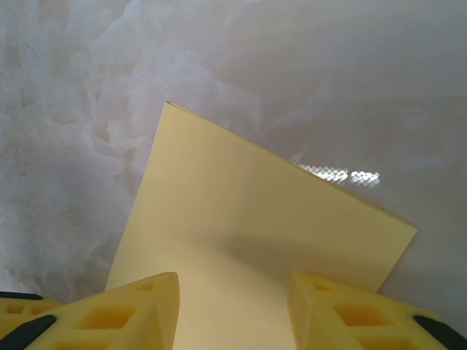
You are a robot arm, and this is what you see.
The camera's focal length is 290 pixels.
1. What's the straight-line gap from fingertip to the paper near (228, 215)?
roughly 25 mm
